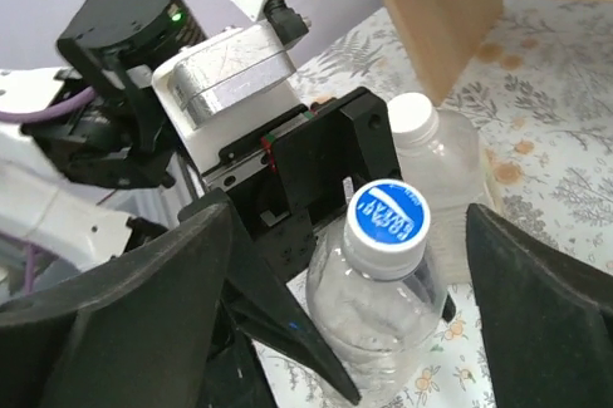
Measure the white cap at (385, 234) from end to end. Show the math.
Real size ≈ 3.8 cm
Edge pixels: (377, 279), (395, 180)
Size in pixels = √((395 - 377)² + (279 - 180)²) = 101 px
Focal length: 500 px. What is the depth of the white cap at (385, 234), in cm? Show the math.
Distance = focal length · real size / size in pixels = 500 · 3.8 / 101 = 18.8 cm
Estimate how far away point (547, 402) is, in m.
0.087
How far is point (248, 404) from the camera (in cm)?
52.3
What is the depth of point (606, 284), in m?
0.086
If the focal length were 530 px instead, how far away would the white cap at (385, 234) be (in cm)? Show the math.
Distance = focal length · real size / size in pixels = 530 · 3.8 / 101 = 19.9 cm
